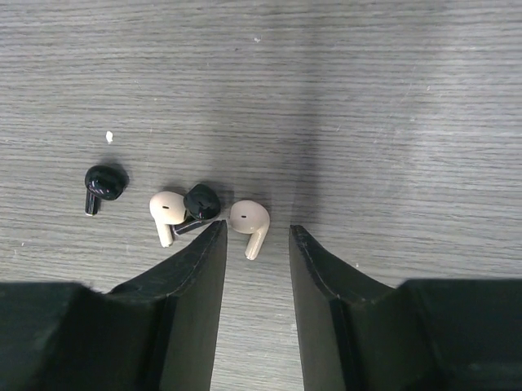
Q: Were the photo reflected across its vertical midline, where would the black earbud @ [106, 183] end up, left or right?
A: Right
Q: If the camera were pointing due north, would the cream-white earbud @ [249, 216] be west or east of the black earbud @ [106, 183]?
A: East
